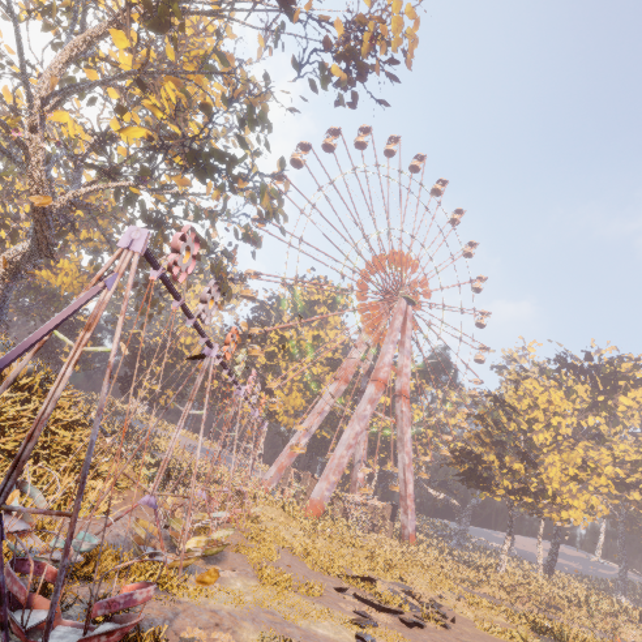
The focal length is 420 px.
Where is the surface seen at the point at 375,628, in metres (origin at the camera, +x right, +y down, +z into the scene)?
(1.55, 9.00, 12.05)

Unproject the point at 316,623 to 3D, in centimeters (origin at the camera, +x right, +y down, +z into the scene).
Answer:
(-15, 828, 1119)

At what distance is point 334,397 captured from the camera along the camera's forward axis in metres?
44.2

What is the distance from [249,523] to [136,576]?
15.5 meters

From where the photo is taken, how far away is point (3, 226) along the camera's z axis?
36147 mm

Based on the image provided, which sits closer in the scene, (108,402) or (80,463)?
(80,463)

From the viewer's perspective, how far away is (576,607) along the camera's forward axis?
3972 centimetres

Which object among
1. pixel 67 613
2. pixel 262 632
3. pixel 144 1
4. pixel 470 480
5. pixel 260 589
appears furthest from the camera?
pixel 470 480

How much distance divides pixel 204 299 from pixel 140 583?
611 cm

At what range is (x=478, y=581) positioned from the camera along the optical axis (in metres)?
35.2

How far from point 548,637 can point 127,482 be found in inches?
862

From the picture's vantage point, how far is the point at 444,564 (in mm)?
37594

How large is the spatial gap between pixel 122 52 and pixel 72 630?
30.3m

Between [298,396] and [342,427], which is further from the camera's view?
[342,427]

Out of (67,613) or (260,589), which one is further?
(260,589)

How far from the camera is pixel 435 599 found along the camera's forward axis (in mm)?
21110

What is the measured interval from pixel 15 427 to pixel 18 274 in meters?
14.1

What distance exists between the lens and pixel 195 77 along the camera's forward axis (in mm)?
20419

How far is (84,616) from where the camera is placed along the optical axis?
769cm

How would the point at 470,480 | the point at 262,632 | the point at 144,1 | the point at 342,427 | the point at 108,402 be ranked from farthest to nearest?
the point at 342,427 → the point at 108,402 → the point at 470,480 → the point at 144,1 → the point at 262,632

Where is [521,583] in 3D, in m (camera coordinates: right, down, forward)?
(17.49, 23.19, 37.03)

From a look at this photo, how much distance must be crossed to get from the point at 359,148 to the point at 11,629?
2125 inches

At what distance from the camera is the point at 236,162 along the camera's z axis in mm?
18807
